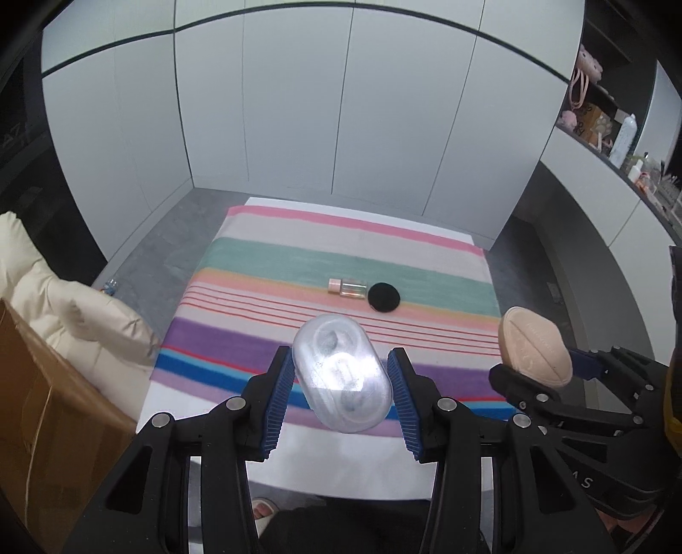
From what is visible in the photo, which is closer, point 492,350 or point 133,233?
point 492,350

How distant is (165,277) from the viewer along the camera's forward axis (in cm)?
96.9

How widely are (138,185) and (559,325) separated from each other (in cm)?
229.1

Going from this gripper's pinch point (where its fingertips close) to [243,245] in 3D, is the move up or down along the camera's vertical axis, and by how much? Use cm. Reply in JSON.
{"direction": "up", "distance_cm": 11.7}

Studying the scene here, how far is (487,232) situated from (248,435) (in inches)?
56.96

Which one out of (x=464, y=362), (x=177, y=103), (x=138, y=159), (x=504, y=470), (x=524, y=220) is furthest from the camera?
(x=524, y=220)

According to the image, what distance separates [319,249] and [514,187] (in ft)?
3.487

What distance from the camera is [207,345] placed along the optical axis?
1.138 ft

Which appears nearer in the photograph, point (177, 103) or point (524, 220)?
point (177, 103)

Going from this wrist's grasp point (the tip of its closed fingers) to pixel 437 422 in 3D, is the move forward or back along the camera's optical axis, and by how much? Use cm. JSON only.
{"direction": "back", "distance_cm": 6.0}

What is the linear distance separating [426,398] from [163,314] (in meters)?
1.069

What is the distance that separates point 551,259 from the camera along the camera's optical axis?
4.350ft

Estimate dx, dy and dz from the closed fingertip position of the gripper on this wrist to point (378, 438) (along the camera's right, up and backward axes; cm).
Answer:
(5.1, -15.9, -16.4)

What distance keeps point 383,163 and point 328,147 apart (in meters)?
0.263

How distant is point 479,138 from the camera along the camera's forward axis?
0.860 meters

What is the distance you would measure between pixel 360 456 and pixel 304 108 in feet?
3.985

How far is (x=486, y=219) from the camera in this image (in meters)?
1.152

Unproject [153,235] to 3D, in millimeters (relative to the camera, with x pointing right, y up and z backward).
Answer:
(-988, 282, -1118)

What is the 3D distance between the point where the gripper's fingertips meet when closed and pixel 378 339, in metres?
0.267

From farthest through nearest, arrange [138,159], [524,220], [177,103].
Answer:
[524,220]
[177,103]
[138,159]

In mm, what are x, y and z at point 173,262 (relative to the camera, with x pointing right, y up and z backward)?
(-756, 118, -1025)

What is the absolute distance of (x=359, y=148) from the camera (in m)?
1.054

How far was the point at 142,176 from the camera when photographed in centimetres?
94.8

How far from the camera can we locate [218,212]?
1.256 metres

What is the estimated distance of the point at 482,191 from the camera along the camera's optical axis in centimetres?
104.2

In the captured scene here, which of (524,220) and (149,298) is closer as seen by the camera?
(149,298)

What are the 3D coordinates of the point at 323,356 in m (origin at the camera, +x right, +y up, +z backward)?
(-0.007, -0.031, -0.116)
